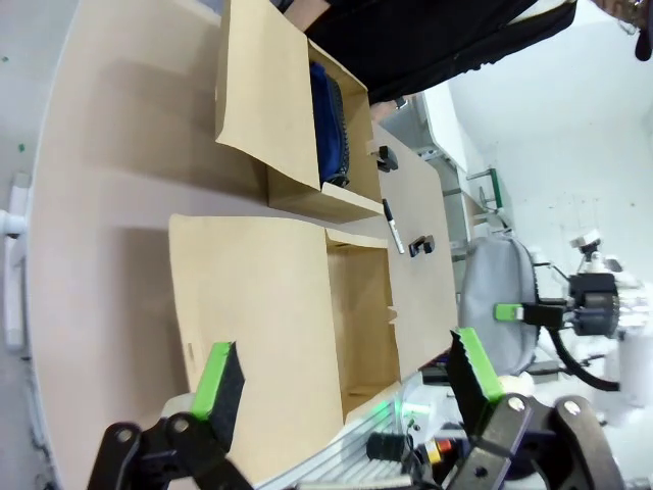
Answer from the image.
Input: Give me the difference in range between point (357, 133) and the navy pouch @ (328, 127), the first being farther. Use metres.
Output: 0.132 m
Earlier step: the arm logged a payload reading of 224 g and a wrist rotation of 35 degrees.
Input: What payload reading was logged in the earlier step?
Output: 224 g
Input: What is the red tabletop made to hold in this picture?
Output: The tabletop is beige, not red.
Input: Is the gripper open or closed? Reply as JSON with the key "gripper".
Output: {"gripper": "open"}
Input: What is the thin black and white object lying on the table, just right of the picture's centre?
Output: A marker pen.
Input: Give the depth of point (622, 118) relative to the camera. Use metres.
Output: 2.318 m
